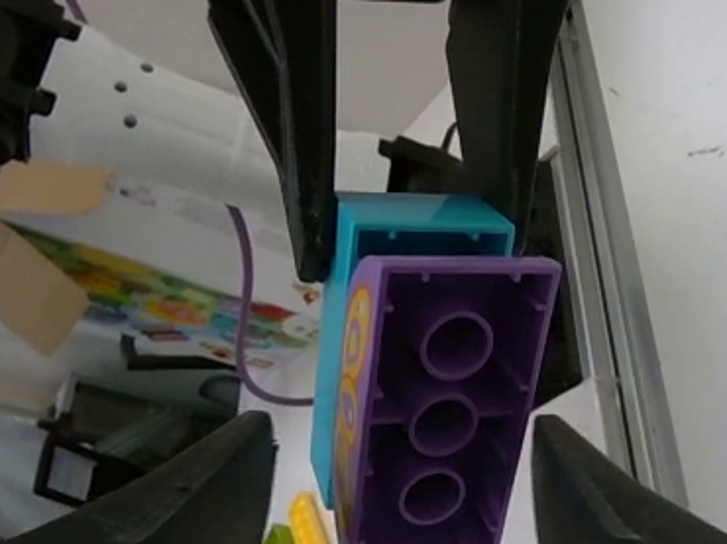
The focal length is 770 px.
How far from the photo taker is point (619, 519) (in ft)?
0.284

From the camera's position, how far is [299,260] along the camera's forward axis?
15.1cm

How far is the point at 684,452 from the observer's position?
0.394 meters

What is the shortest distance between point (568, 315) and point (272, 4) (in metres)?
0.409

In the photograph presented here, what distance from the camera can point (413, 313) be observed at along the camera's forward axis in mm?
127

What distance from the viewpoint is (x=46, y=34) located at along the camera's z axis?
420 millimetres

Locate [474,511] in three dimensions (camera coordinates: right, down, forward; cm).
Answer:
(2.2, 4.7, 14.8)

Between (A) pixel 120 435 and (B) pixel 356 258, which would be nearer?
(B) pixel 356 258

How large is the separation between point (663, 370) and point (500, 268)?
34.5 centimetres

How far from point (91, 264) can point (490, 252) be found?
2.199 feet

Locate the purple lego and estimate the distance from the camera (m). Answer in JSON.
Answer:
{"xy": [439, 413], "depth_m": 0.139}

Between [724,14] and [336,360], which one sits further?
[724,14]

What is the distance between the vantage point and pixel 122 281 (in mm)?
778

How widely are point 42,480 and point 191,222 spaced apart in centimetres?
163.3

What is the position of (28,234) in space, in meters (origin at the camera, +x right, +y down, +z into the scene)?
(-0.297, -0.032, 0.717)

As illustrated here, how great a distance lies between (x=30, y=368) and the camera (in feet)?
9.216

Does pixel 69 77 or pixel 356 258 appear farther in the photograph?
pixel 69 77

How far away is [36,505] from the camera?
6.921 feet
